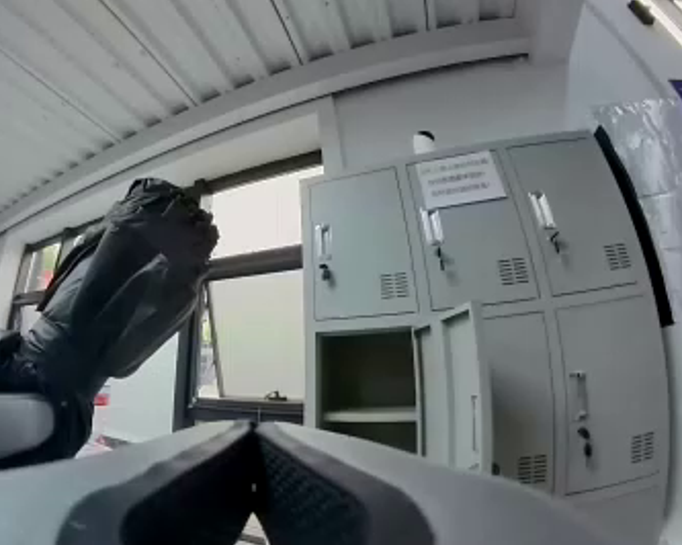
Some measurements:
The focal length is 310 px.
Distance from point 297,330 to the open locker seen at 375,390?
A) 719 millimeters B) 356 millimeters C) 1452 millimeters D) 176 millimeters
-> A
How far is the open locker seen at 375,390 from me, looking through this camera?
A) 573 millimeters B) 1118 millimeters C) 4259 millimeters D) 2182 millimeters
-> B
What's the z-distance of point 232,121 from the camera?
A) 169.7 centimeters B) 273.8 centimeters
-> A
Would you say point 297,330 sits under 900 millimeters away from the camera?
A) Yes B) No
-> B
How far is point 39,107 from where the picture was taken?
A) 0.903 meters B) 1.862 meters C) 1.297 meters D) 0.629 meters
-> C
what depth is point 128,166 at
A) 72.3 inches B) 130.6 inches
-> A
